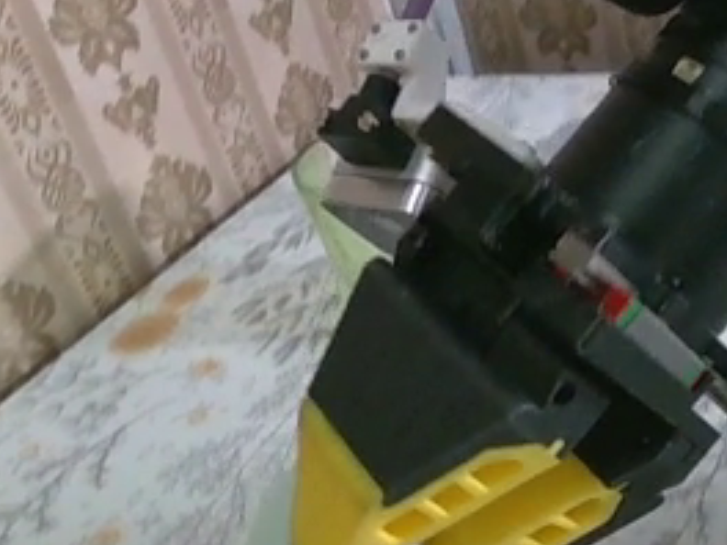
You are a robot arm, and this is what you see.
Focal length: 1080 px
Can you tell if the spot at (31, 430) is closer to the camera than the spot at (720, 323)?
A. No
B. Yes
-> A.
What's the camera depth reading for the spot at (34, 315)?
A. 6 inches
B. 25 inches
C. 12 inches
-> B.
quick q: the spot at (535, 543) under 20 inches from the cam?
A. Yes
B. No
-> A.
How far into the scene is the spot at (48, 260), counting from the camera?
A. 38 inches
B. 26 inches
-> B.
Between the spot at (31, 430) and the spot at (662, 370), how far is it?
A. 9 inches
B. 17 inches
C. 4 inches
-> B.
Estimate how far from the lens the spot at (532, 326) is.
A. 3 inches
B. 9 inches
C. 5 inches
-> B.
